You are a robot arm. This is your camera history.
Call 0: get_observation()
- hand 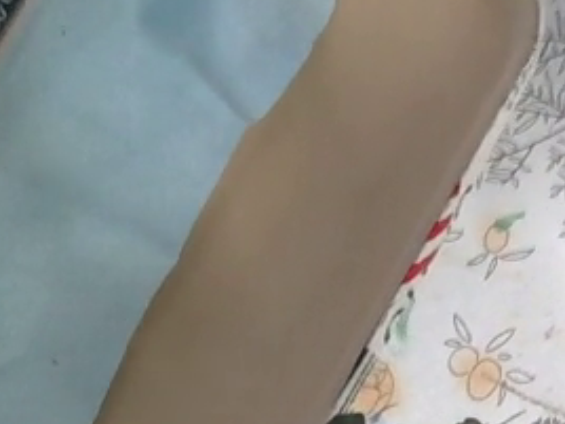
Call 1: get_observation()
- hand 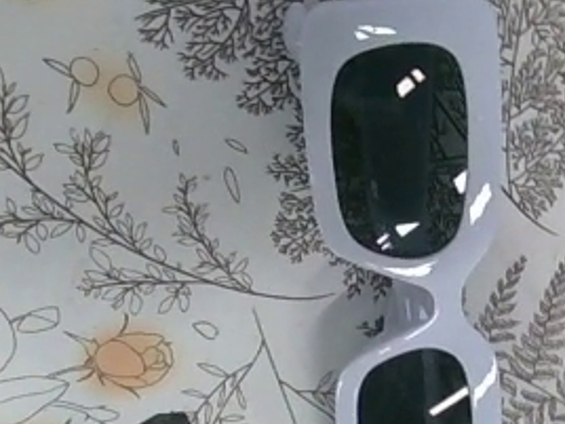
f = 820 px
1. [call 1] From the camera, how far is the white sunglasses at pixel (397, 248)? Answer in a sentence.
Looking through the camera, the white sunglasses at pixel (397, 248) are about 19.8 cm away.
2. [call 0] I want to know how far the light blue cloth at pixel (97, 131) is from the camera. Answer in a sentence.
The light blue cloth at pixel (97, 131) appears at a camera distance of 17.7 cm.
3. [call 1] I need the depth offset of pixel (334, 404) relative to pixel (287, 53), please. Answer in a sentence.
Taking pixel (287, 53) as the reference, pixel (334, 404) is farther away by 3.1 cm.
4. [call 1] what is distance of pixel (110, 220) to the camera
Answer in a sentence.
The estimated depth of pixel (110, 220) from the camera is 20.5 cm.
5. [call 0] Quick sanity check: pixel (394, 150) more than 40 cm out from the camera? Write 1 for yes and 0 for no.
0
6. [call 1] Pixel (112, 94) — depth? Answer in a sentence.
From the lens, pixel (112, 94) is about 19.7 cm away.
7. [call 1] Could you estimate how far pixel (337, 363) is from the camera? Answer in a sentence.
Judging by eye, pixel (337, 363) is 23.3 cm from the camera.
